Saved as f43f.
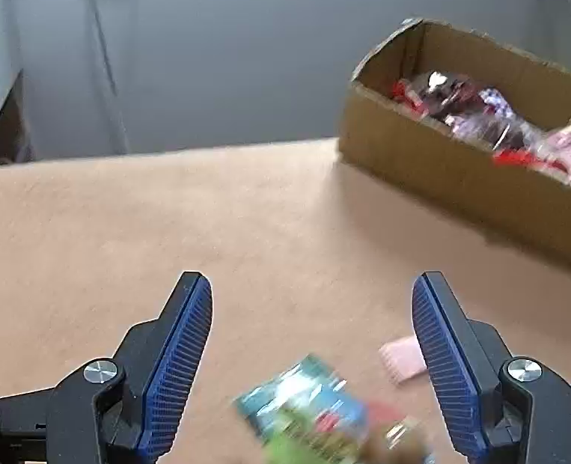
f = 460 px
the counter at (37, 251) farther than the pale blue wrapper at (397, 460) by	7.0 cm
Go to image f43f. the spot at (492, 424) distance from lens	7.2 cm
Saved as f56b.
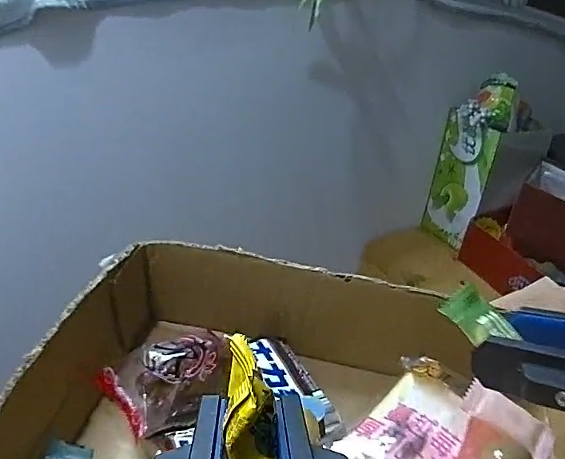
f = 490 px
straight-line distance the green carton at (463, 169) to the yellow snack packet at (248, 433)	80.8 cm
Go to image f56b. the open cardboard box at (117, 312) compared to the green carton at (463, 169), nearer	the open cardboard box
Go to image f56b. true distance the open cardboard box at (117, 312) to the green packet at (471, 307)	18.5 cm
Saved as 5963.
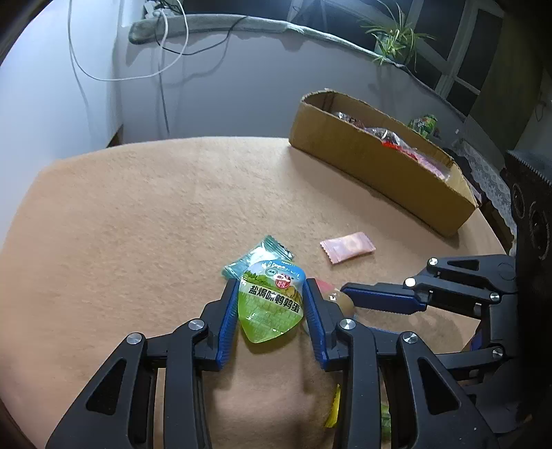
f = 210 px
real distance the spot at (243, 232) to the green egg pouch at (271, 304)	6.9 cm
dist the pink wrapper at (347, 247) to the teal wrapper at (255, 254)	7.6 cm
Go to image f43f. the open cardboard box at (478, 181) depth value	26.4 cm
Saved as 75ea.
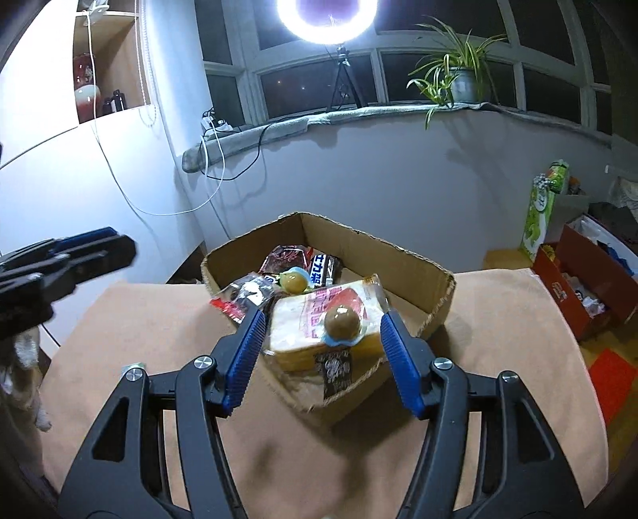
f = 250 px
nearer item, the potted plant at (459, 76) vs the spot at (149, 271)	the potted plant at (459, 76)
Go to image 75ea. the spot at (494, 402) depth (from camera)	5.4 cm
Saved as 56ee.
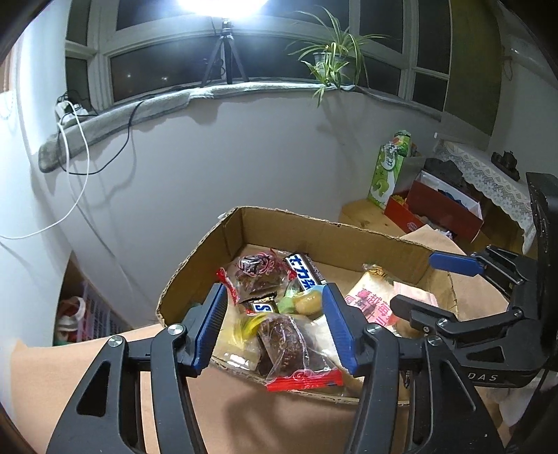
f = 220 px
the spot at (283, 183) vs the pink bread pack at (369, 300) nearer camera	the pink bread pack at (369, 300)
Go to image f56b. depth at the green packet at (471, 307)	17.4 cm
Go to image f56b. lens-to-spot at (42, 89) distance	46.9 cm
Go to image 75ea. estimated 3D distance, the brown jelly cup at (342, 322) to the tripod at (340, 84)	65.0 cm
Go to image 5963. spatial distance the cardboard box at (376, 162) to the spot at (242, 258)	17.6 cm
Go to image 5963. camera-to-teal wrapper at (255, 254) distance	14.5 cm
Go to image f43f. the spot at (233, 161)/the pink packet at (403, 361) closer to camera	the pink packet at (403, 361)
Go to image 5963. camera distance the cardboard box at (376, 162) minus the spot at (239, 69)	-26.4 cm
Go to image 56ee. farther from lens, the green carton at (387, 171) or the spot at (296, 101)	the green carton at (387, 171)
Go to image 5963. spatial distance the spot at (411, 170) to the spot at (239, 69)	53.5 cm
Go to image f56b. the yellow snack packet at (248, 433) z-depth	10.5 cm
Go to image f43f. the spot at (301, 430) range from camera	18.5 cm
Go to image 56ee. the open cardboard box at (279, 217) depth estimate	24.9 cm
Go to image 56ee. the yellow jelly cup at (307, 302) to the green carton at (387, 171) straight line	72.7 cm
